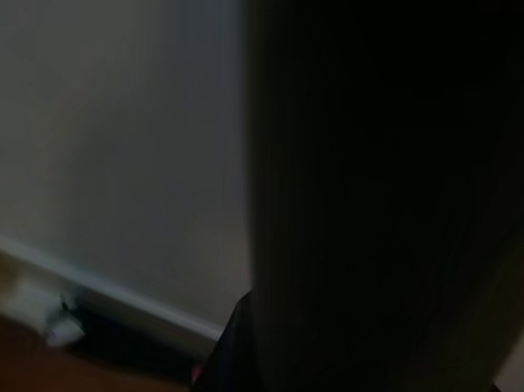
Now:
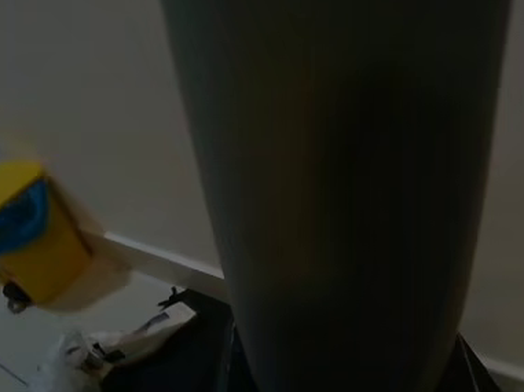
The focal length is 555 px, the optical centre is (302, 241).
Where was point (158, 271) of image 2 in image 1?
[47, 282]
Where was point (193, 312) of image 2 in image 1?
[82, 333]
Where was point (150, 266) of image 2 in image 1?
[39, 277]
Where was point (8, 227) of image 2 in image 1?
out of view
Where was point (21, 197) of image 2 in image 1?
out of view
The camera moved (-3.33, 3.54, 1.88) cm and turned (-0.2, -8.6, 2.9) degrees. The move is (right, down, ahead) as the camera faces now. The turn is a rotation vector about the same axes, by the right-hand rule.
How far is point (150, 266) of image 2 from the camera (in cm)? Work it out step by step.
In image 1: (39, 277)
Lens distortion: small
With the camera's turn undone = (39, 277) rotated by (0.2, 8.6, -2.9) degrees = (137, 284)
Disparity in y = 284 − 266 = 18 px
Pixels from centre = 284 − 241 = 43 px
Depth = (focal length × move down − pixels from centre × move ahead) / disparity = (555 × 3.54 − 43 × 1.88) / 18 = (1964.7 − 80.84) / 18 = 1883.86 / 18 = 104.7 cm
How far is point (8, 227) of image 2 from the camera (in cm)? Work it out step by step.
In image 1: out of view, so can't triangulate
Depth ≈ 100.6 cm
